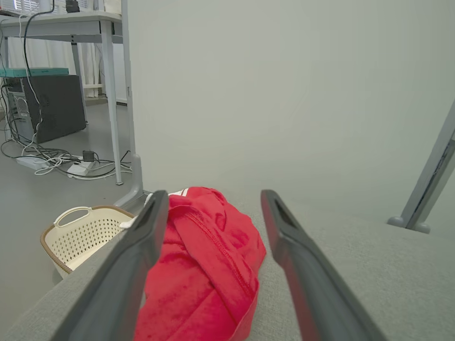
Quick one: is the black computer box under 1200 mm wide? Reply YES or NO.
YES
Estimate the camera's range to the perforated cream basket.
699 mm
